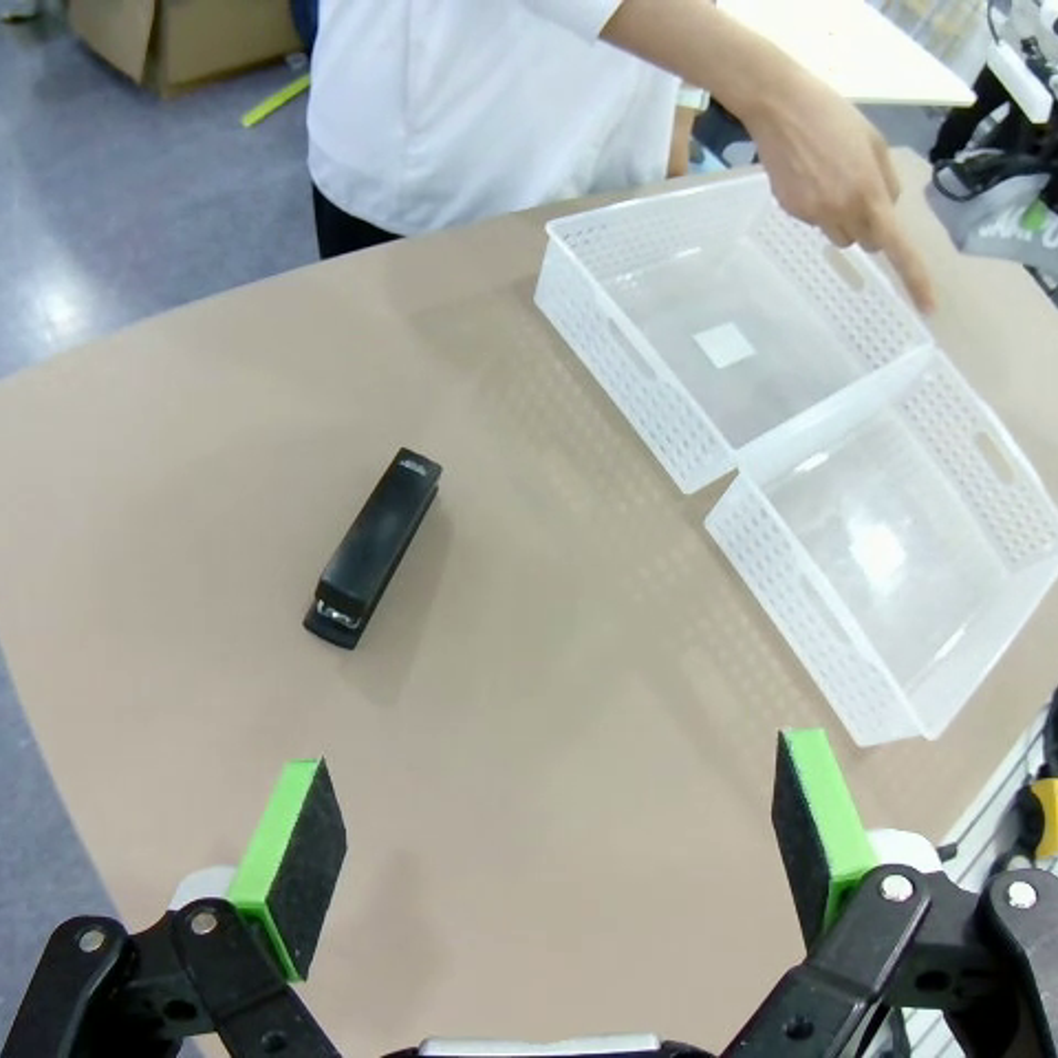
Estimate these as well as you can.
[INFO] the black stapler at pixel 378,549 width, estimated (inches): 1.2
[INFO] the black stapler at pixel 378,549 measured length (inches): 4.7
